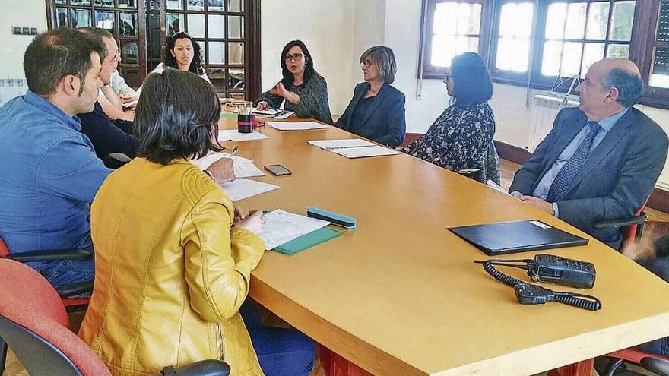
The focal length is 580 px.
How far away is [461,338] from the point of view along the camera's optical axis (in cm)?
109

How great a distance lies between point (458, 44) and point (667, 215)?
2974 millimetres

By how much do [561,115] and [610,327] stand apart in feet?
5.84

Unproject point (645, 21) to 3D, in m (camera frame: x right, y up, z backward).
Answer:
(2.39, 1.28, -4.49)

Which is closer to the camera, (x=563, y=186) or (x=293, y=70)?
(x=563, y=186)

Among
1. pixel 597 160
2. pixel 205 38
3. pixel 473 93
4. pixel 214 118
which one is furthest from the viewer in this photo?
pixel 205 38

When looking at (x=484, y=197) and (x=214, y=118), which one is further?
(x=484, y=197)

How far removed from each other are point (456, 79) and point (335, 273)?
210cm

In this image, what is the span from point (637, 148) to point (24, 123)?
2.22 m

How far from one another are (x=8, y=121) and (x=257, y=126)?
5.82ft

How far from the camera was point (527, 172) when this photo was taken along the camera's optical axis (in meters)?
2.81

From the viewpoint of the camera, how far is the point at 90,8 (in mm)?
5859

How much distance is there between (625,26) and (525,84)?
3.98 feet

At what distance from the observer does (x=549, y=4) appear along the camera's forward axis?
561 cm

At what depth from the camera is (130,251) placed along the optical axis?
1231 mm

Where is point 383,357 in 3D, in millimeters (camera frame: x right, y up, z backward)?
(88, -305, -1052)

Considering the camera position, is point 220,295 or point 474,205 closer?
point 220,295

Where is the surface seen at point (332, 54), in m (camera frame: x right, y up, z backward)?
(-0.02, 1.66, -7.25)

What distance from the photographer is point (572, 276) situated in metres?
1.32

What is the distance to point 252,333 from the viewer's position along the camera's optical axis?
5.25ft

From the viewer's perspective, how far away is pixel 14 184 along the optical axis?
1785mm

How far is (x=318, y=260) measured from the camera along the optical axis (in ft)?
4.75

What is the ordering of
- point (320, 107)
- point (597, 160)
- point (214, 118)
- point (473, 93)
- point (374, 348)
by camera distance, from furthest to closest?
point (320, 107), point (473, 93), point (597, 160), point (214, 118), point (374, 348)
